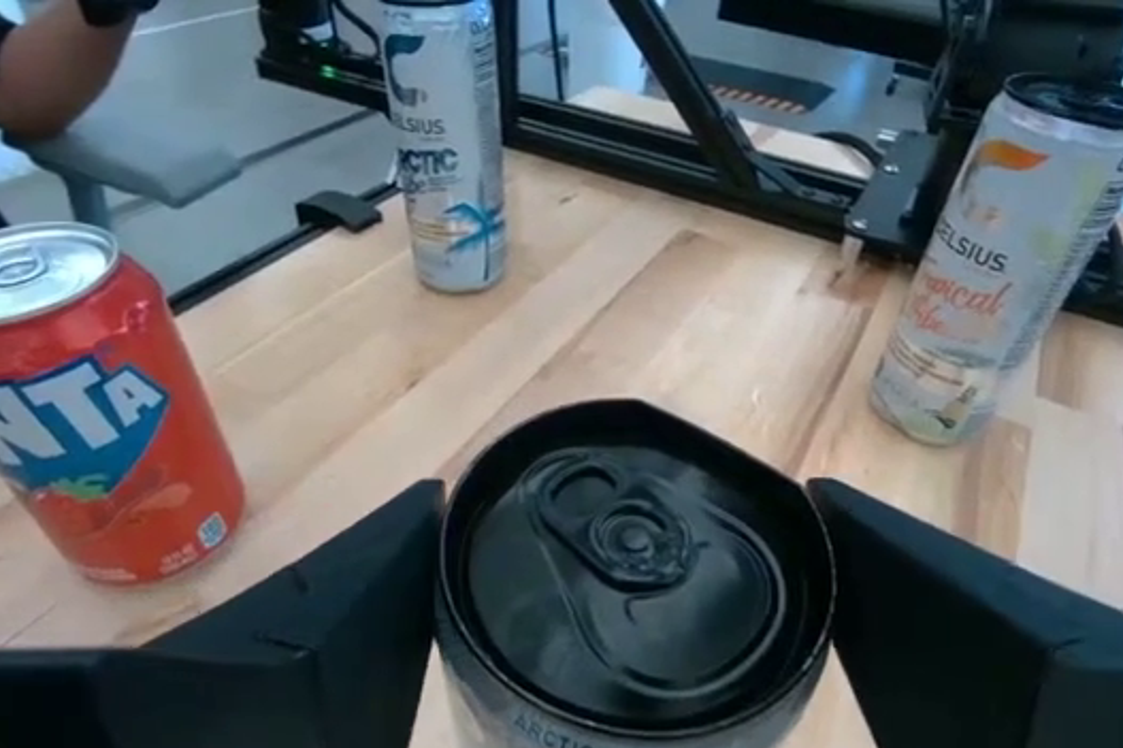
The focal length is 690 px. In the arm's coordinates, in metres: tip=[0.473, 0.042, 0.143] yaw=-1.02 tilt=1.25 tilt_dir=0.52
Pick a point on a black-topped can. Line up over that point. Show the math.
Black-topped can: at (627, 559)
Spot straight below the gripper: (639, 504)
Gap right in the picture ~ -0.004 m
Gap up in the picture ~ -0.015 m
Picture right, in the arm's axes = (cos(yaw), sin(yaw)) = (cos(-1.02), sin(-1.02)) = (0.523, -0.852)
Picture up, in the arm's axes = (-sin(yaw), cos(yaw)) = (0.852, 0.523)
Move = gap right * picture right + gap up * picture up = -0.004 * (0.523, -0.852) + (-0.015) * (0.852, 0.523) = (-0.015, -0.004) m
New position = tip + move = (0.473, 0.042) + (-0.015, -0.004) = (0.458, 0.038) m
Length of the move = sqrt((-0.015)**2 + (-0.004)**2) = 0.016 m
Already lined up (within 0.02 m)? 0.016 < 0.02, so yes
